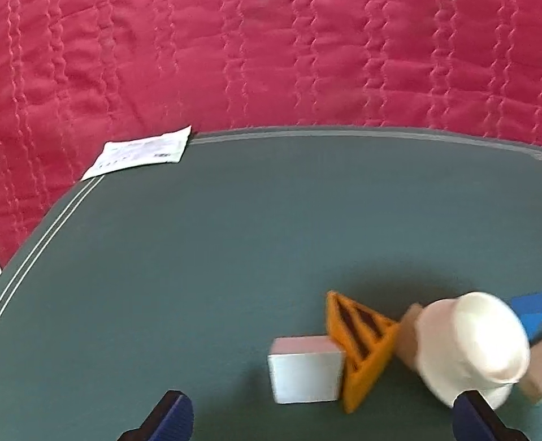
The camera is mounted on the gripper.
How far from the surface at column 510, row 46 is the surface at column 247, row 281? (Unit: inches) It's about 20.6 inches.
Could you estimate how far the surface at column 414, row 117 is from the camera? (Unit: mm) That's 485 millimeters.
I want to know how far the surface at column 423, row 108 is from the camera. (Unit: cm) 47.7 centimeters or so.
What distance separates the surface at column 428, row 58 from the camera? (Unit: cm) The camera is 44.1 centimeters from the surface at column 428, row 58.
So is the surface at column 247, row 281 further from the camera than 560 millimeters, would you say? No
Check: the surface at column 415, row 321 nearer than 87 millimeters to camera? No
